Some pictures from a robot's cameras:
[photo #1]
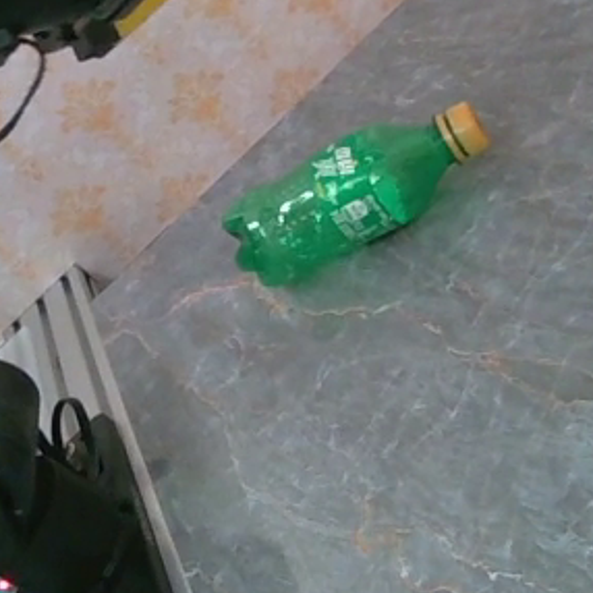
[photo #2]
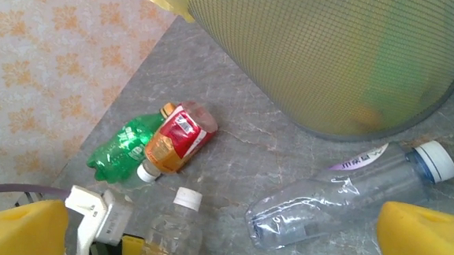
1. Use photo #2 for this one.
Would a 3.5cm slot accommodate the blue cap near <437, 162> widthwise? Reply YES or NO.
YES
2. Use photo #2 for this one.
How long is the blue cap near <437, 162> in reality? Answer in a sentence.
The real-world length of the blue cap near <437, 162> comes to approximately 3.2cm.
